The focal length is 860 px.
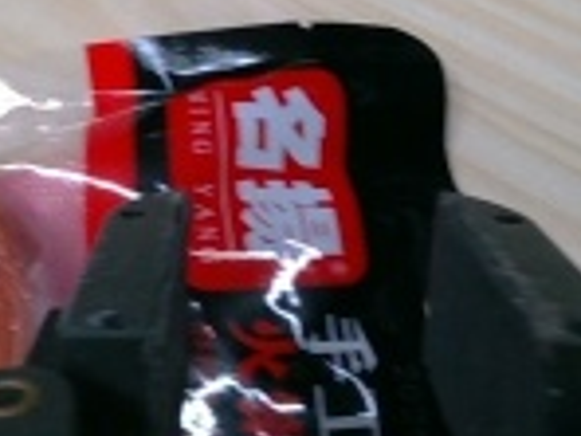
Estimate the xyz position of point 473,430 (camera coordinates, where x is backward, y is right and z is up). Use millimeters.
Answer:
(-88, 18, -21)

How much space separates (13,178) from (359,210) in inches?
2.36

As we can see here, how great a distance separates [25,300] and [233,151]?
0.042 meters

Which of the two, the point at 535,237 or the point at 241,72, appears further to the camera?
the point at 241,72

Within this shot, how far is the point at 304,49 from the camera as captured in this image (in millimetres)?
159

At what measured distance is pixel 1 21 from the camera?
180mm

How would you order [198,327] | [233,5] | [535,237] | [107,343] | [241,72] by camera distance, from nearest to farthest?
[107,343] → [535,237] → [198,327] → [241,72] → [233,5]

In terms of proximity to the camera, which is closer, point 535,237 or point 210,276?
point 535,237

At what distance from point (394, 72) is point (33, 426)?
11.5 centimetres

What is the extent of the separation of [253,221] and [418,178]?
0.109 feet

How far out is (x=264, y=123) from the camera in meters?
0.149

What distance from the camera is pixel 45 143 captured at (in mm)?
150

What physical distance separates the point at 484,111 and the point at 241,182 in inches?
2.21

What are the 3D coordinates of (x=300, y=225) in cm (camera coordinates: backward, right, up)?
(-14.3, 0.1, -0.1)

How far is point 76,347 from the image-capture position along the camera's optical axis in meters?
0.071

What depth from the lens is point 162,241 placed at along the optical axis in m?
0.087

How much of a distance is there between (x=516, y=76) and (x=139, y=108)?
7.7 cm

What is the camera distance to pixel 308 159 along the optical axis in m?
0.150

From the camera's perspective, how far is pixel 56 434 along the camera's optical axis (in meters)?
0.064

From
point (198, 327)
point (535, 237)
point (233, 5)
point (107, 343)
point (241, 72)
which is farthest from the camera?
point (233, 5)

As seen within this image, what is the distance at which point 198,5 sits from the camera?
18.2 centimetres

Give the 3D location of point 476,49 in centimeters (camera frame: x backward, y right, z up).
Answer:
(-17.8, 3.8, 3.5)

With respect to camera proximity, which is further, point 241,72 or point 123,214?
point 241,72
